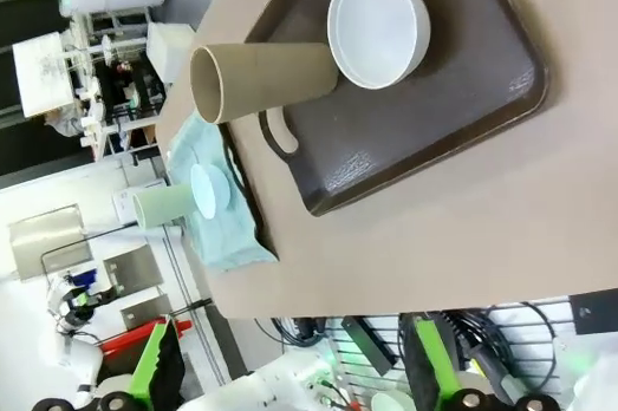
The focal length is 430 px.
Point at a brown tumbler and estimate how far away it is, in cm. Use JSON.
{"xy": [265, 77], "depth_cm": 42.2}
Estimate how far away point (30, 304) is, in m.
3.39
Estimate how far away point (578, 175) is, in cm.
29.7
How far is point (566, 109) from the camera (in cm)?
28.7
